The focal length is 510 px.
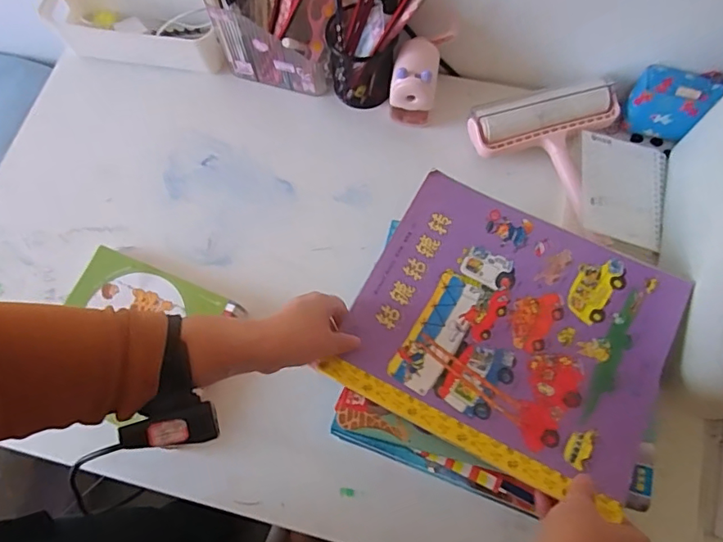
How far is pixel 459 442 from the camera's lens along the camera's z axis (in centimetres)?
45.1

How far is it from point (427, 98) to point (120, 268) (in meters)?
0.423

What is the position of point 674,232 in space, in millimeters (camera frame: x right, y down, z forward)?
(362, -45, 598)

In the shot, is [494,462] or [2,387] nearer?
[2,387]

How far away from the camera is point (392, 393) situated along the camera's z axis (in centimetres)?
47.9

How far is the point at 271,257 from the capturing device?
630mm

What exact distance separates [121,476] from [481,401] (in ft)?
1.264

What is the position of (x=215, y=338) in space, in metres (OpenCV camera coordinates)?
(-0.115, 0.053, 0.403)

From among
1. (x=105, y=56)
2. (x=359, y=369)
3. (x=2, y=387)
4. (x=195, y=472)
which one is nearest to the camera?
(x=2, y=387)

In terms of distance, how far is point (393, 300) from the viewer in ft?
1.705

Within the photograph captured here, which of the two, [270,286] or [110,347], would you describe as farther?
[270,286]

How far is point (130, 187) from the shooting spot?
68.1 centimetres

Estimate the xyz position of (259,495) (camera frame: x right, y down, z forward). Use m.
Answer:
(-0.107, 0.235, 0.536)

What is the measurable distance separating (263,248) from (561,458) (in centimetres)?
39.9

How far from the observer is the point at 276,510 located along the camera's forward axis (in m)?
0.531

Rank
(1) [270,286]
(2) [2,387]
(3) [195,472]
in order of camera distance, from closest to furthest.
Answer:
1. (2) [2,387]
2. (3) [195,472]
3. (1) [270,286]

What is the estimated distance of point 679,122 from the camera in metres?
0.631

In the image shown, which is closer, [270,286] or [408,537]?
[408,537]

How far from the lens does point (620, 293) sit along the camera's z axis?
20.10 inches

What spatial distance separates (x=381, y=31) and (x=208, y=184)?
0.951 feet

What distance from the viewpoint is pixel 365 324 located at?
51.2 cm

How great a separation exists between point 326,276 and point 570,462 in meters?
0.325

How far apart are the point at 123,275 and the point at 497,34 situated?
1.802ft
